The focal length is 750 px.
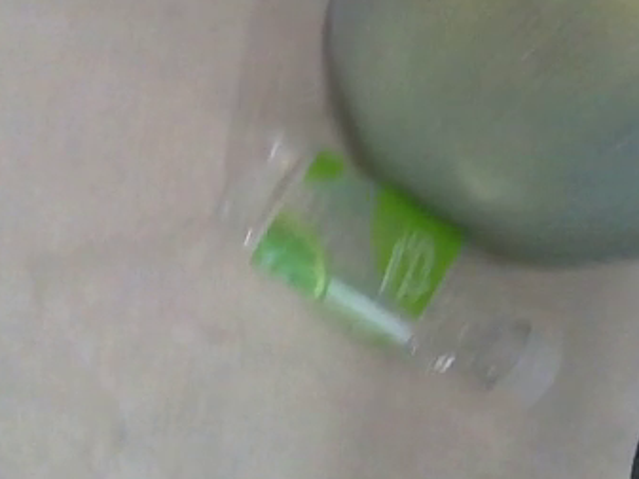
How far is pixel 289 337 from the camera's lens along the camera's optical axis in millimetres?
359

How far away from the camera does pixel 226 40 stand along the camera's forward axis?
0.376 m

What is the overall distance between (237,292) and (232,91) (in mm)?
101

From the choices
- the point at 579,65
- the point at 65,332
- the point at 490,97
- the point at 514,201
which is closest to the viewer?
the point at 579,65

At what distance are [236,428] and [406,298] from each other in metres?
0.105

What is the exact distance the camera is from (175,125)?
36.6cm

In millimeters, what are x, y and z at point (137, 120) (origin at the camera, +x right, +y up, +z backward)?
(-91, 60, -363)

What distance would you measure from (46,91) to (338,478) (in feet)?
0.764

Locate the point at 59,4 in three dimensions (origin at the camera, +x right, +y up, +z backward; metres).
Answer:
(-0.134, 0.121, -0.367)

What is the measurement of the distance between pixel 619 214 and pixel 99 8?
10.52 inches

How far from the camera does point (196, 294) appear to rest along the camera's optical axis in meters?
0.355

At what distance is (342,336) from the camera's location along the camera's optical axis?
1.189 feet

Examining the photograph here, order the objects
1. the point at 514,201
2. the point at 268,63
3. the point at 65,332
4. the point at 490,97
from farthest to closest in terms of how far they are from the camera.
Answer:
the point at 268,63
the point at 65,332
the point at 514,201
the point at 490,97

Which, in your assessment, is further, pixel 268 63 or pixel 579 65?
pixel 268 63

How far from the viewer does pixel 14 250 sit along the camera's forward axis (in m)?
0.346

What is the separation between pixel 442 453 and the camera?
0.361 m

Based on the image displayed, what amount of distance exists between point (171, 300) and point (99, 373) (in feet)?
0.154

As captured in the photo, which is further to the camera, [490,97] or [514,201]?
[514,201]

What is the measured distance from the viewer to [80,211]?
1.159 feet

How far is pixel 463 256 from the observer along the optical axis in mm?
374

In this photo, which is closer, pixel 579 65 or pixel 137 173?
pixel 579 65

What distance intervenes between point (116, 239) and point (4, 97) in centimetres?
9.2

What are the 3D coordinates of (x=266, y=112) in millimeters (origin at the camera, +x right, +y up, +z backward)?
(-27, 65, -373)
